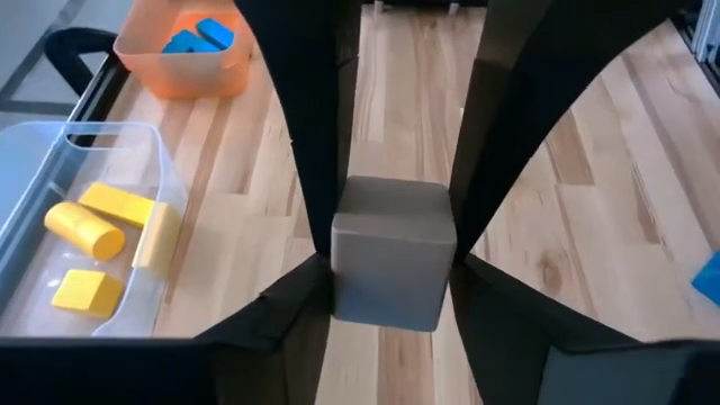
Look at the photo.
I need the length of the plain light-wood cube.
(A) 1.7 in (B) 3.3 in
(A)

Judging by the image, how wide do you think the plain light-wood cube is?
(A) 1.2 in (B) 0.5 in (C) 0.7 in (D) 0.3 in
(A)

How far away from the viewer does the plain light-wood cube sit?
(A) 3.6 in (B) 1.0 in (C) 0.6 in (D) 1.9 in
(A)

